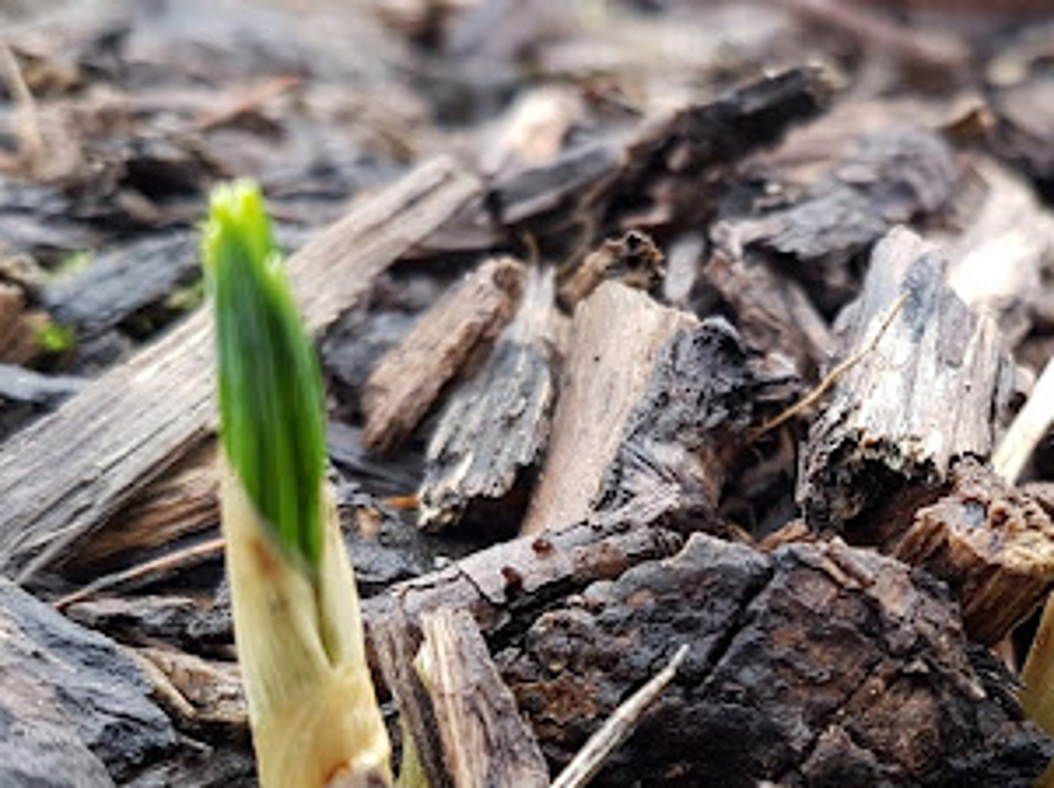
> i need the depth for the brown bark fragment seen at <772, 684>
5.7 in
